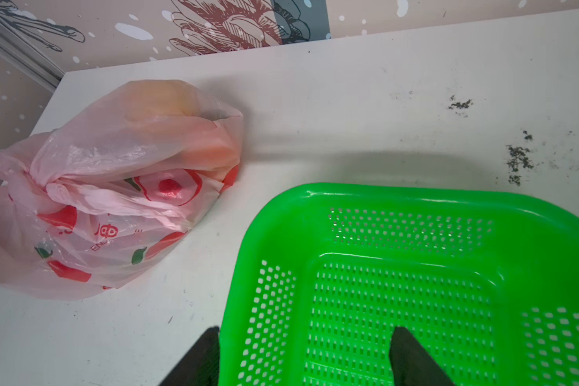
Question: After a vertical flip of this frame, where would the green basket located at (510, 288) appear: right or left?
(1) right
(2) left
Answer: 1

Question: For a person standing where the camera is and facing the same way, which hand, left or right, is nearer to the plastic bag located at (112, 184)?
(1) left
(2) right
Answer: 1

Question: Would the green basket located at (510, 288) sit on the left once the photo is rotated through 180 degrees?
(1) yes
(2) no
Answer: 1

